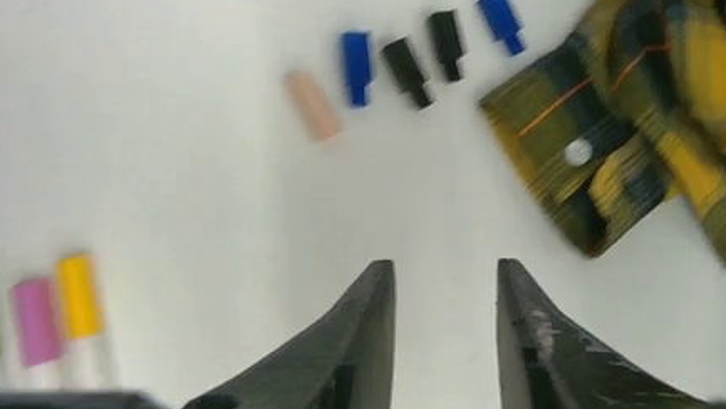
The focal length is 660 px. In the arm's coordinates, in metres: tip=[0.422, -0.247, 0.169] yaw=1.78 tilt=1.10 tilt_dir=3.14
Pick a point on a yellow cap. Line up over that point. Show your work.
Yellow cap: pixel (72, 270)
Where the gripper would land: (315, 290)
Error right in the picture ≈ -0.093 m
Error up in the picture ≈ 0.006 m
Picture right, in the arm's axes = (cos(yaw), sin(yaw)) = (cos(1.78), sin(1.78)) = (-0.208, 0.978)
Picture up, in the arm's axes = (-sin(yaw), cos(yaw)) = (-0.978, -0.208)
Move = error right * picture right + error up * picture up = -0.093 * (-0.208, 0.978) + 0.006 * (-0.978, -0.208) = (0.013, -0.092) m
Target = tip + move = (0.422, -0.247) + (0.013, -0.092) = (0.435, -0.339) m
Distance to move = sqrt(0.013^2 + (-0.092)^2) = 0.093 m
Lined up before moving (within 0.02 m)? 0.093 >= 0.02, so no
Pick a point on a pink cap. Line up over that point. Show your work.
Pink cap: pixel (32, 295)
Where the gripper would land: (315, 290)
Error right in the picture ≈ -0.106 m
Error up in the picture ≈ -0.003 m
Picture right, in the arm's axes = (cos(yaw), sin(yaw)) = (cos(1.78), sin(1.78)) = (-0.208, 0.978)
Picture up, in the arm's axes = (-sin(yaw), cos(yaw)) = (-0.978, -0.208)
Move = error right * picture right + error up * picture up = -0.106 * (-0.208, 0.978) + (-0.003) * (-0.978, -0.208) = (0.025, -0.103) m
Target = tip + move = (0.422, -0.247) + (0.025, -0.103) = (0.447, -0.350) m
Distance to move = sqrt(0.025^2 + (-0.103)^2) = 0.106 m
Lined up before moving (within 0.02 m)? 0.106 >= 0.02, so no
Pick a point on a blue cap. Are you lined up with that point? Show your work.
Blue cap: pixel (495, 5)
Where the gripper would land: (315, 290)
Error right in the picture ≈ 0.082 m
Error up in the picture ≈ 0.140 m
Picture right, in the arm's axes = (cos(yaw), sin(yaw)) = (cos(1.78), sin(1.78)) = (-0.208, 0.978)
Picture up, in the arm's axes = (-sin(yaw), cos(yaw)) = (-0.978, -0.208)
Move = error right * picture right + error up * picture up = 0.082 * (-0.208, 0.978) + 0.140 * (-0.978, -0.208) = (-0.154, 0.051) m
Target = tip + move = (0.422, -0.247) + (-0.154, 0.051) = (0.268, -0.196) m
Distance to move = sqrt((-0.154)^2 + 0.051^2) = 0.162 m
Lined up (within 0.02 m)? 0.162 >= 0.02, so no
